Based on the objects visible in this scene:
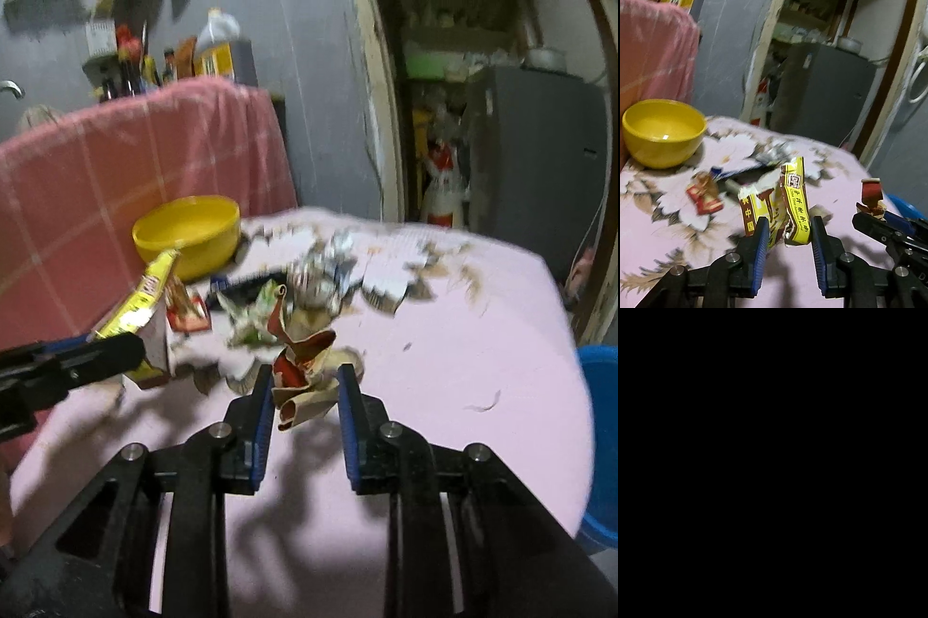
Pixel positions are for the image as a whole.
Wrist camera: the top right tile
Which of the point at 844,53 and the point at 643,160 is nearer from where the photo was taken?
the point at 643,160

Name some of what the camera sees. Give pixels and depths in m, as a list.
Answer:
- crumpled snack packet (777,210): 0.132 m
- yellow bowl (662,131): 0.292 m
- pink flowered cloth (672,243): 0.145 m

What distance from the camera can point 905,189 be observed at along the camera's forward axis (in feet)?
2.637

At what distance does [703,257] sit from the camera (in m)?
0.144

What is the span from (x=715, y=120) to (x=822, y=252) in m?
0.377

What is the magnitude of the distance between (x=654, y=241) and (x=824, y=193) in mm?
242

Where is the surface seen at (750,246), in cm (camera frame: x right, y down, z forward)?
(-1.3, 4.7, 8.6)

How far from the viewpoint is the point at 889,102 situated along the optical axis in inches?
32.71

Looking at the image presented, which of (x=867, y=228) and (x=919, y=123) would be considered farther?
(x=919, y=123)

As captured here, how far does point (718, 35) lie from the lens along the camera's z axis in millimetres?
543

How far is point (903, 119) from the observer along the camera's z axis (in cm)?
85.1

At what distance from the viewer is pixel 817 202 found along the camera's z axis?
26.0 cm

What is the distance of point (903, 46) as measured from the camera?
0.699m

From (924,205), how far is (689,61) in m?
1.116

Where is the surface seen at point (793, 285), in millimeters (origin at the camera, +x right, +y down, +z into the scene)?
(17, 122, 141)

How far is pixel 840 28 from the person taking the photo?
5.125ft

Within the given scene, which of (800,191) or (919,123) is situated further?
(919,123)

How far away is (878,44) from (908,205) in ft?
4.118
